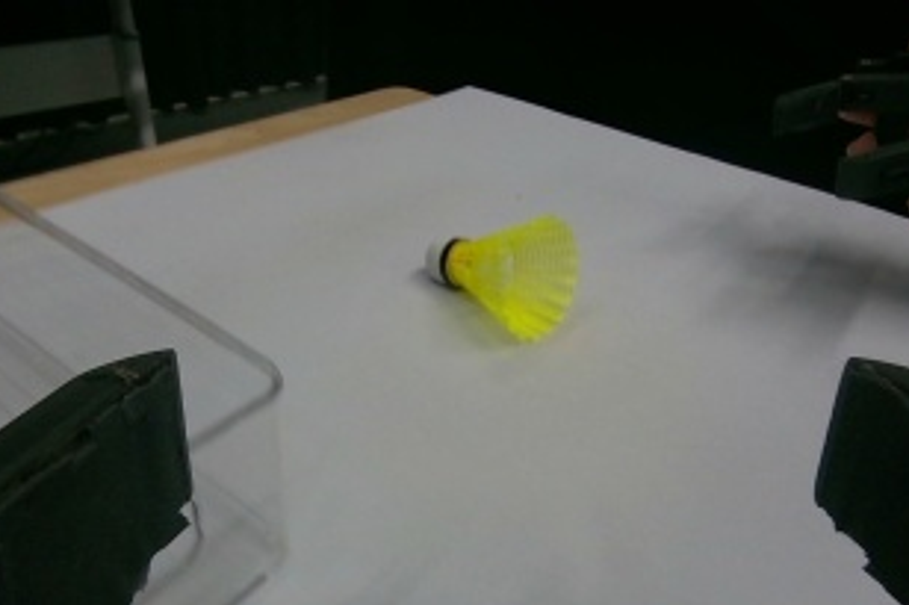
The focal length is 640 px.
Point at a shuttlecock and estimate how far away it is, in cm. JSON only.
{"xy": [509, 267], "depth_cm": 33.8}
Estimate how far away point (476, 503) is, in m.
0.249
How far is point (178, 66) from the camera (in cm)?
224.5
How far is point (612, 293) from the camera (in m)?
0.385
